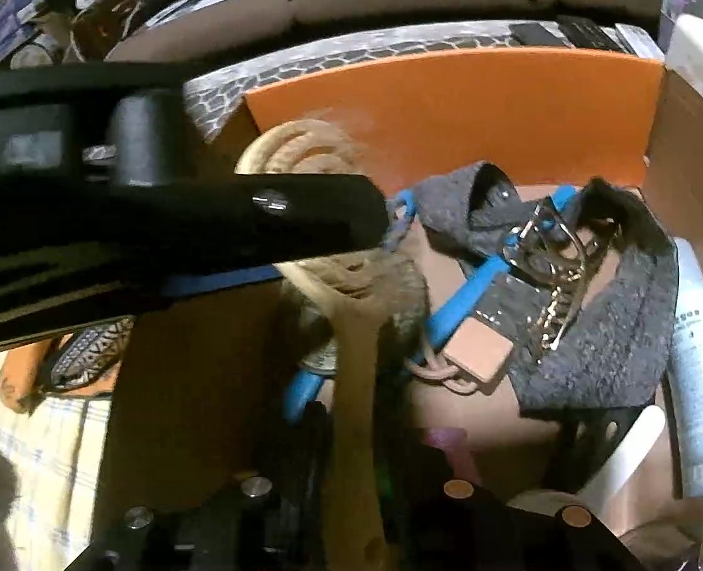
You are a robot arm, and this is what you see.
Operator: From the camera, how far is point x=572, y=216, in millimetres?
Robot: Maybe 176 mm.
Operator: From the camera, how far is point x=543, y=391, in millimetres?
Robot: Maybe 126 mm.
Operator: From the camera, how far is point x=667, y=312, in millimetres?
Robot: Maybe 112 mm.
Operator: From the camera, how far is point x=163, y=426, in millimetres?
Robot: Maybe 122 mm.
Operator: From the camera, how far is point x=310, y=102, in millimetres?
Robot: Maybe 189 mm.
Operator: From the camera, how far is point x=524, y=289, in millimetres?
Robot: Maybe 161 mm.
